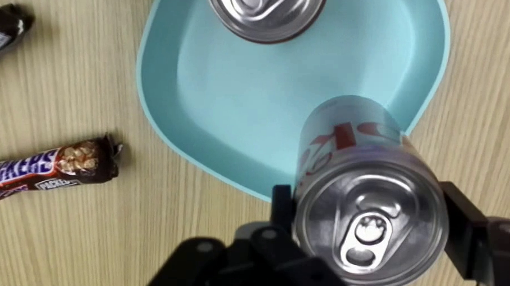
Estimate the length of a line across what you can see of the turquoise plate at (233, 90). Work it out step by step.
True size ~ 20.0 cm
Opposite edges: (138, 83), (439, 83)
Apparent size = 439 - 138 = 301 px
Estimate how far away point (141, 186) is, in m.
0.337
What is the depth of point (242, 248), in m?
0.120
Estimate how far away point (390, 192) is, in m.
0.145
